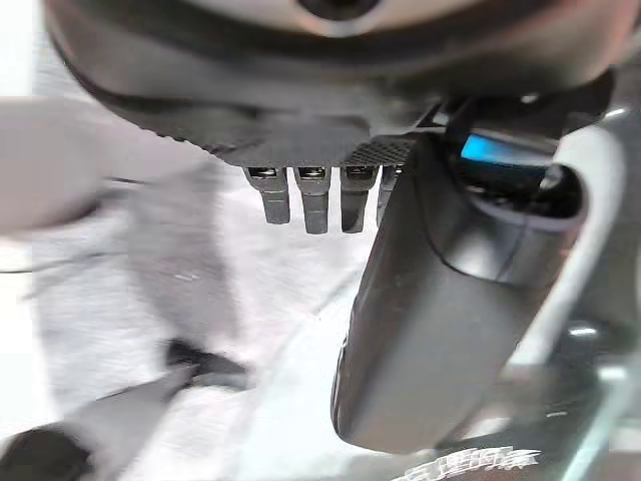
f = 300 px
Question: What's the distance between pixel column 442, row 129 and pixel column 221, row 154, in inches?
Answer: Somewhere around 2 in.

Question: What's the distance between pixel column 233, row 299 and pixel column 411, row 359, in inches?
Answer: Somewhere around 22 in.

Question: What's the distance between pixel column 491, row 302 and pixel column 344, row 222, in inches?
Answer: Somewhere around 6 in.

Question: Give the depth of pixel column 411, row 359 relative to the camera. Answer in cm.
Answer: It's about 7 cm away.

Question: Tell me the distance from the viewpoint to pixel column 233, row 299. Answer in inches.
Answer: It's roughly 23 in from the lens.

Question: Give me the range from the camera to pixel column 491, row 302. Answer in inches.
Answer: Its depth is about 2 in.

